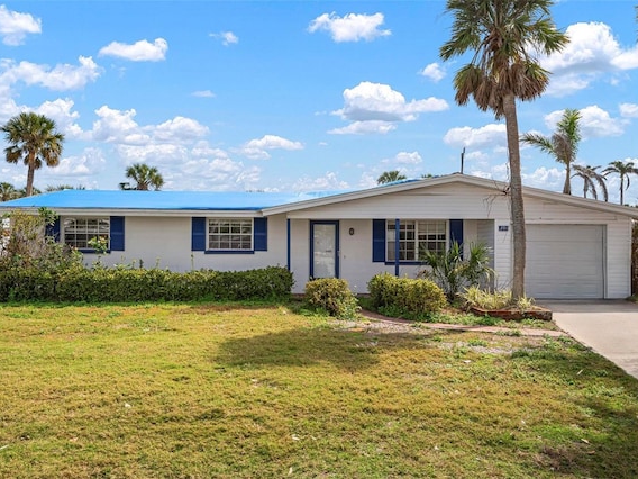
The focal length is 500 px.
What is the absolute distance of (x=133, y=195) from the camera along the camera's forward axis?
17634 millimetres

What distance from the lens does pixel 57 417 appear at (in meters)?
4.79

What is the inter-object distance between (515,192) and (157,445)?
952cm

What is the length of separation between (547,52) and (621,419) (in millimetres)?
8777

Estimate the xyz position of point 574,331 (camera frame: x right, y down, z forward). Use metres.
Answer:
(4.89, 1.76, 9.63)

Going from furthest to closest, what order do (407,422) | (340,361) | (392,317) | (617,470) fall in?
(392,317), (340,361), (407,422), (617,470)

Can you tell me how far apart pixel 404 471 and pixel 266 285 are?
9.07 metres

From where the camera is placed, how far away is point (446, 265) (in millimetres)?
12631

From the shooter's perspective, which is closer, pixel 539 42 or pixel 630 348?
pixel 630 348

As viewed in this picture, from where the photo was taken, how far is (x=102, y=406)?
510 centimetres

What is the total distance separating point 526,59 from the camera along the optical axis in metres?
11.2

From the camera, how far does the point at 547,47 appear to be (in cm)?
1105

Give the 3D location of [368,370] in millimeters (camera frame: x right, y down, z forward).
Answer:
(659, 1731, 6579)

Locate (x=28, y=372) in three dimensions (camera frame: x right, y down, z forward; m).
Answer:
(-3.67, 1.68, 6.19)

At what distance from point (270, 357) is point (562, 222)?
1051 centimetres

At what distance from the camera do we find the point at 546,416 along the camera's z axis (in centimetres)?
510

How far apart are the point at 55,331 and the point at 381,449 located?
7.05 metres

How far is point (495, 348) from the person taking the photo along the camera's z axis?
8.09 m

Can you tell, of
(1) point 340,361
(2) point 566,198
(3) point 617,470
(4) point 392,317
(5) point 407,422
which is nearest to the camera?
(3) point 617,470

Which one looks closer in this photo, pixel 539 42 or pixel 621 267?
pixel 539 42

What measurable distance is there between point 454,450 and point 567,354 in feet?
13.9

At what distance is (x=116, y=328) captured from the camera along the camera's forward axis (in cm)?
912
